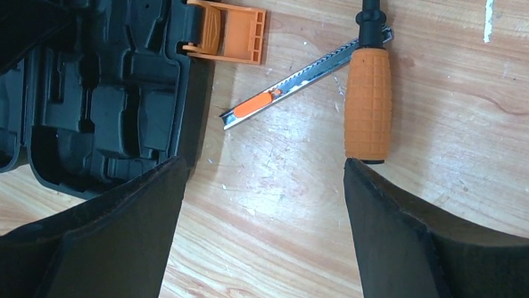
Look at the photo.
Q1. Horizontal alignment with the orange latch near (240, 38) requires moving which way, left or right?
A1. Left.

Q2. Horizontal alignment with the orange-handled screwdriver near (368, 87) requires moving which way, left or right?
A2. Right.

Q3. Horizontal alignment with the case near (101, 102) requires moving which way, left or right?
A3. Left.

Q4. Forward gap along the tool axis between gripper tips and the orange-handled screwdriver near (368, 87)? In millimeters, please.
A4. 54 millimeters.

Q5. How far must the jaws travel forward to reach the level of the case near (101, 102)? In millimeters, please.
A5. 88 millimeters.

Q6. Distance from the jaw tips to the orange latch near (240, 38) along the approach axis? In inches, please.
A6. 4.2 inches.

